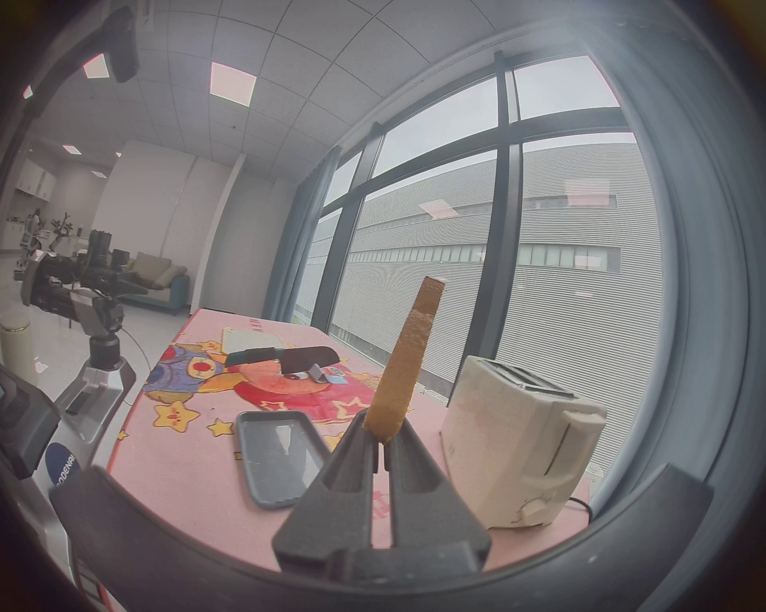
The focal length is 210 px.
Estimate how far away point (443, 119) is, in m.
1.22
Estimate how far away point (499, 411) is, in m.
0.18
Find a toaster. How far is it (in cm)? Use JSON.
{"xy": [514, 437], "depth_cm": 14.9}
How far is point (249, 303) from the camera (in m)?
3.29
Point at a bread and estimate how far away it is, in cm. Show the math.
Pixel: (407, 360)
Endpoints: (391, 354), (421, 365)
Size in the image = sqrt((421 - 391)^2 + (365 - 354)^2) = 32 px
Real size: about 1.2 cm
Depth = focal length * real size / size in the image = 210 * 1.2 / 32 = 7.9 cm
